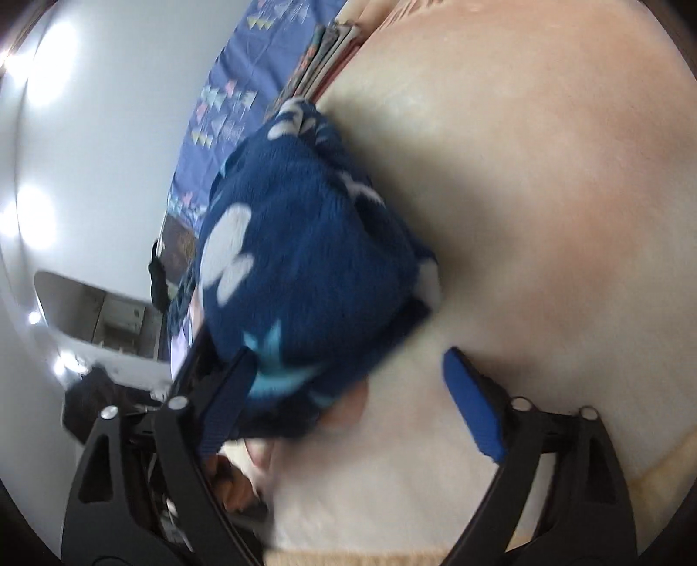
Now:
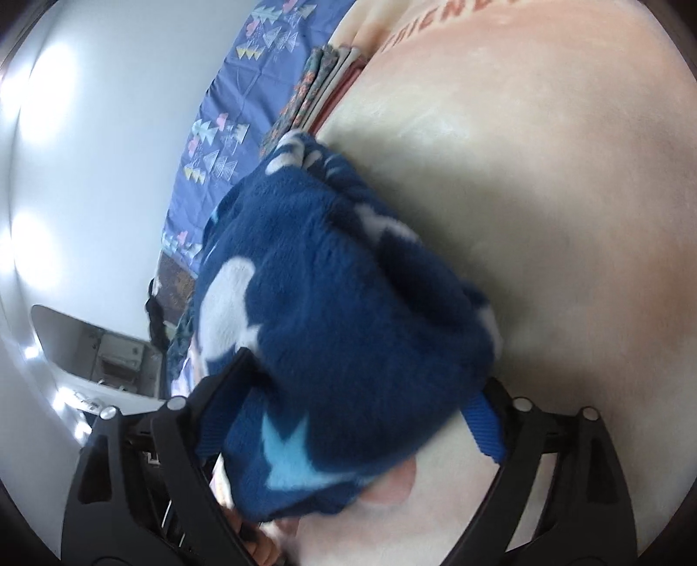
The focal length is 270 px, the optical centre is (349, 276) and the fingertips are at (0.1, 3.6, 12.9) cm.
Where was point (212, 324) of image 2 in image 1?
[211, 266]
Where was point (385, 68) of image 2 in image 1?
[377, 46]
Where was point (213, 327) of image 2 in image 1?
[212, 268]
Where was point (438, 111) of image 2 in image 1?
[409, 87]
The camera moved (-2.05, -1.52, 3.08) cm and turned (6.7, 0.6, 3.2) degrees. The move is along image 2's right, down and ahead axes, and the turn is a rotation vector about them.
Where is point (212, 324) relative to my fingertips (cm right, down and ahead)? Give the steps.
In image 1: (211, 266)
Lens distortion: too large to triangulate
Depth by eye ≈ 13.1 cm
Right of the camera ≈ -7.4 cm
Down from the camera ≈ 2.6 cm
From the fingertips = (right, down, depth) − fingertips = (-7.4, 2.6, 13.1) − (0.1, 3.6, 12.9) = (-7.5, -1.0, 0.2) cm
Between the fingers? no
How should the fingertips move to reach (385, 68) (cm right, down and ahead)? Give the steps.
In image 1: (377, 46)
Lens distortion: too large to triangulate
Depth by eye ≈ 20.5 cm
Right of the camera ≈ 3.5 cm
Down from the camera ≈ -20.5 cm
From the fingertips = (right, down, depth) − fingertips = (3.5, -20.5, 20.5) − (0.1, 3.6, 12.9) = (3.4, -24.1, 7.6) cm
Between the fingers? no
